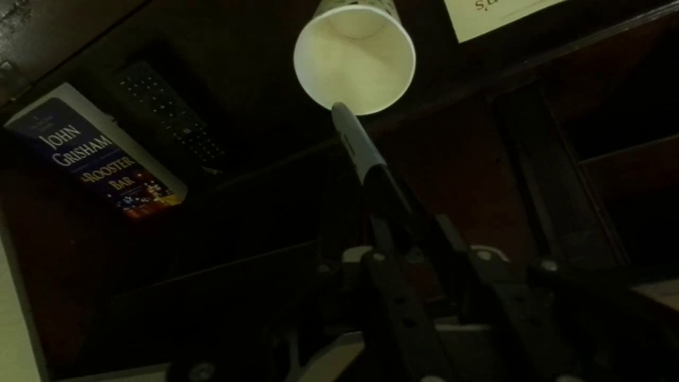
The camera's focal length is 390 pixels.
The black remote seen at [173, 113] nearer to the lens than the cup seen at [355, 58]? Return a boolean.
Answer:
false
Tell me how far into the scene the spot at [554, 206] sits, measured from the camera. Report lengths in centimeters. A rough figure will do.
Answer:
30 cm
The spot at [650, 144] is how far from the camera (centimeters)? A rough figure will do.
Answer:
30 cm
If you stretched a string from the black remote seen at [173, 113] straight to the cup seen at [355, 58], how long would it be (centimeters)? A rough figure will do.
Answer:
23 cm
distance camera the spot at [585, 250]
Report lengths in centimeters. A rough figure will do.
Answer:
27 cm
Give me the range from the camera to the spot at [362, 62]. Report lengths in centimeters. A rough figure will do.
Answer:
33 cm
